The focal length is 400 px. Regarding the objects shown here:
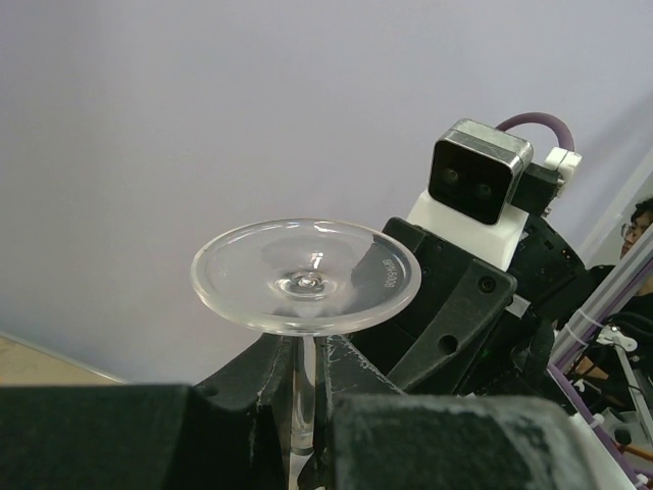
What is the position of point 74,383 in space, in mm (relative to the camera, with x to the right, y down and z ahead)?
(-411, 216, 629)

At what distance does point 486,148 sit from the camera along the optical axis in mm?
184

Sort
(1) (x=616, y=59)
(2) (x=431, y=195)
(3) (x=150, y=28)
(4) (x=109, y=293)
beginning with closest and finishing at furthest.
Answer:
(2) (x=431, y=195)
(3) (x=150, y=28)
(1) (x=616, y=59)
(4) (x=109, y=293)

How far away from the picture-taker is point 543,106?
1.858ft

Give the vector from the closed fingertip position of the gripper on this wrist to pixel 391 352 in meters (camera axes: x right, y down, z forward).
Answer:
(0.036, 0.023, 0.034)

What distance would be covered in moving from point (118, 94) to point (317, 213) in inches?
12.50

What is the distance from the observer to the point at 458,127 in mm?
194

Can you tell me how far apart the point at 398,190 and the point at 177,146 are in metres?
0.325

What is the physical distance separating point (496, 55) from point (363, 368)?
0.574 m

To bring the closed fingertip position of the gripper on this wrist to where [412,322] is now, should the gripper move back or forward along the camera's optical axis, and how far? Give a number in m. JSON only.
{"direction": "forward", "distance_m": 0.039}

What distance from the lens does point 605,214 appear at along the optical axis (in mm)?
644

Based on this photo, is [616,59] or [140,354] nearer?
[616,59]

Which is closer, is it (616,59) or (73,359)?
(616,59)

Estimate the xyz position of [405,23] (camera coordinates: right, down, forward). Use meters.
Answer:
(0.096, -0.292, 0.512)

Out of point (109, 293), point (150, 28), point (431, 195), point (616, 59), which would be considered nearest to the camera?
point (431, 195)

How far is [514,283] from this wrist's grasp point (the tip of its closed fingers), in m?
0.096

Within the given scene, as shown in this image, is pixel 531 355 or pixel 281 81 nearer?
pixel 531 355

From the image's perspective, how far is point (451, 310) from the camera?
17.6cm

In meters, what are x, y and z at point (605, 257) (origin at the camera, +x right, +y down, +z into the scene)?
(0.471, 0.016, 0.675)

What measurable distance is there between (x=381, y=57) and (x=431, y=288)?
1.418 feet

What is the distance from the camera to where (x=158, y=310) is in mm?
657

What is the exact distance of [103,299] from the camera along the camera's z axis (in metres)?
0.654

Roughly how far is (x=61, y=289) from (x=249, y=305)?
694 mm

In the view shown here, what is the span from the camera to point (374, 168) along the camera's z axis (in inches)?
22.89

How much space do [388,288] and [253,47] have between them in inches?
19.56

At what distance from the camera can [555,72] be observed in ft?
1.801

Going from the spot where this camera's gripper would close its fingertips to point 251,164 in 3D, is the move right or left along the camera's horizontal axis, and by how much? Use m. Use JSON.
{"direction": "left", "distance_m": 0.107}
